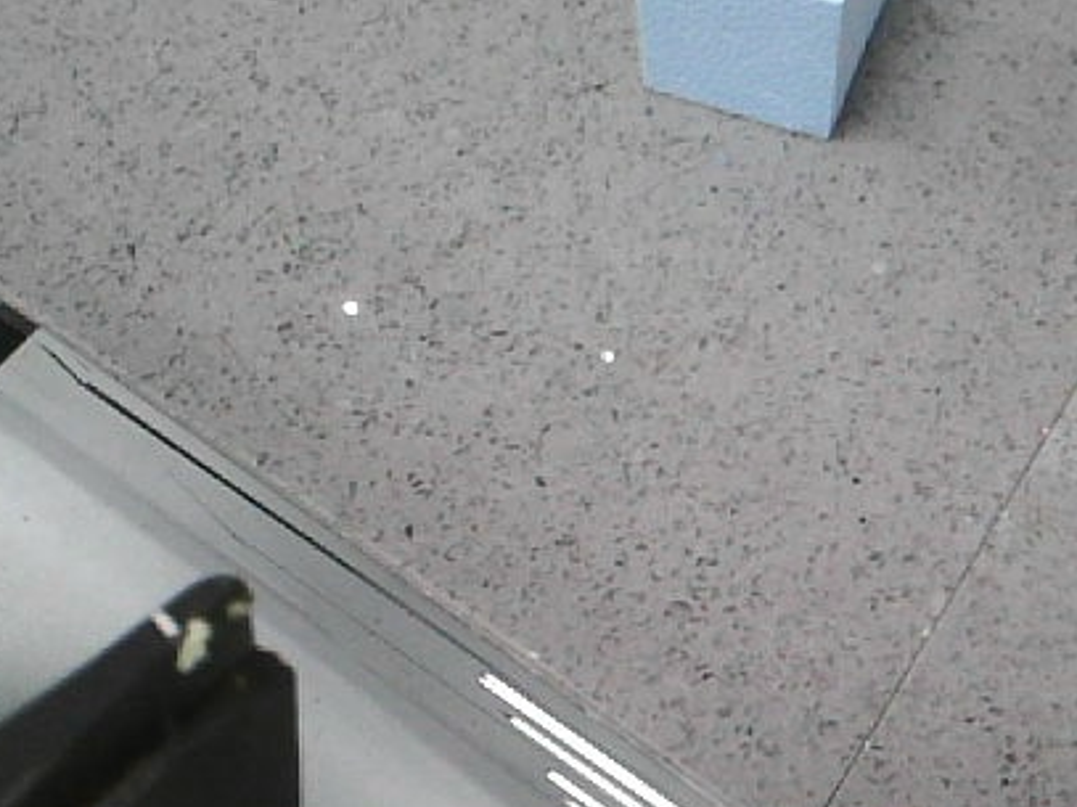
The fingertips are 19.8 cm off the tabletop.
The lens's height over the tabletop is 31.5 cm.
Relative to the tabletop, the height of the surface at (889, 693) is 0.0 cm.
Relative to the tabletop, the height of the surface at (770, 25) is 4.5 cm.
